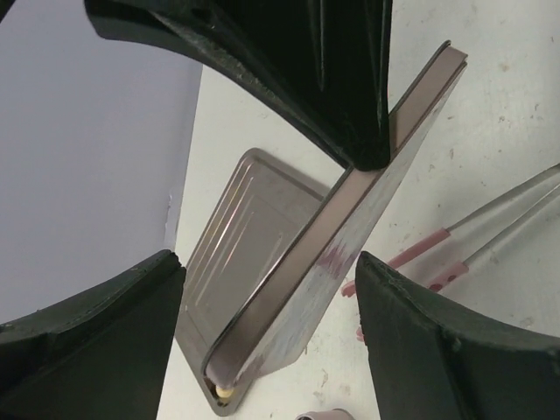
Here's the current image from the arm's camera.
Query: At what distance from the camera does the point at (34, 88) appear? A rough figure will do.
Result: 0.65 metres
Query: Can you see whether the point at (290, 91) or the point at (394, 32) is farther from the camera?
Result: the point at (394, 32)
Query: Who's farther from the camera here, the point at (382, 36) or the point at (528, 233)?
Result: the point at (528, 233)
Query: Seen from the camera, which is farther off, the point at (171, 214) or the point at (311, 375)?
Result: the point at (171, 214)
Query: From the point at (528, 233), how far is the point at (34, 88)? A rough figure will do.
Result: 0.76 metres
